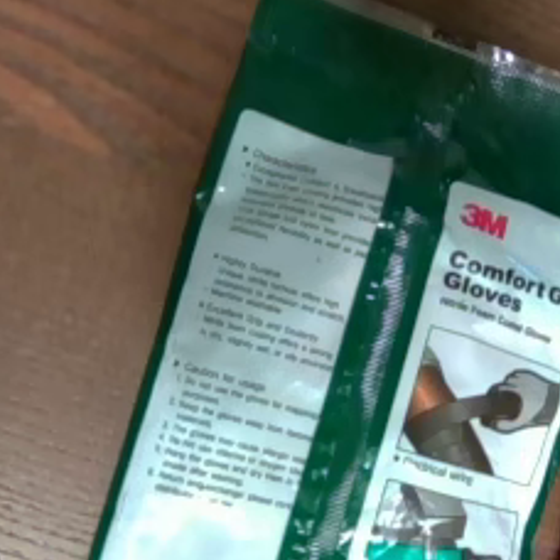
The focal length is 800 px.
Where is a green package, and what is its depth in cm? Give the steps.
Position in the image: (418, 195)
Endpoints: (151, 357), (551, 475)
Size in pixels = √((551 − 151)² + (475 − 357)²) = 417 px
Physical size ≈ 13.0 cm
Depth = focal length × physical size ÷ size in pixels = 800 × 13.0 ÷ 417 = 24.9 cm
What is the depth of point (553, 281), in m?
0.255
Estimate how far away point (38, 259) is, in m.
0.239
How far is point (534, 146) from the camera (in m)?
0.257
